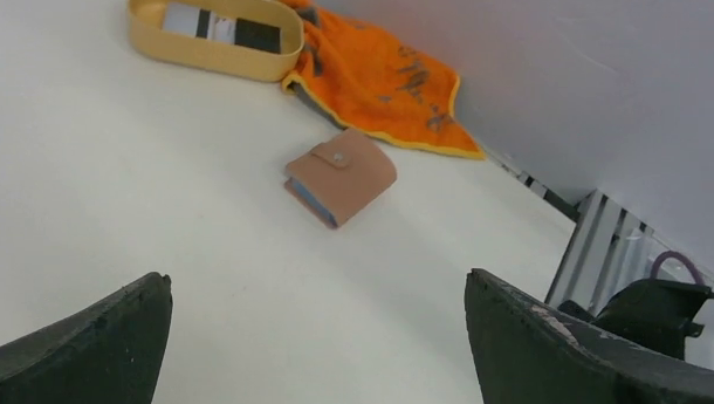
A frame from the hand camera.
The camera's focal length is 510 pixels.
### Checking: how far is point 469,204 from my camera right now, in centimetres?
~58.1 centimetres

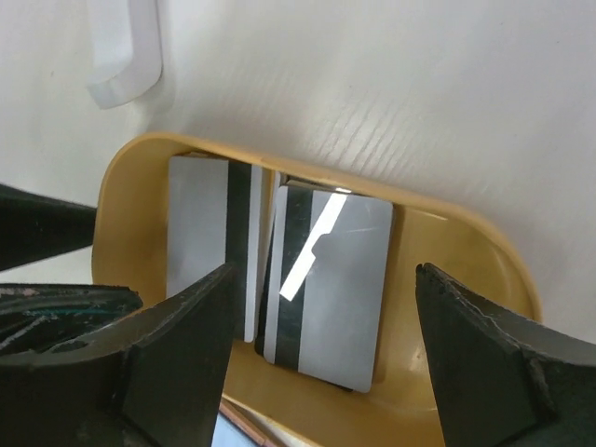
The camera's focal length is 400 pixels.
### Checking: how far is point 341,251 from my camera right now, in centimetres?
~17.2 centimetres

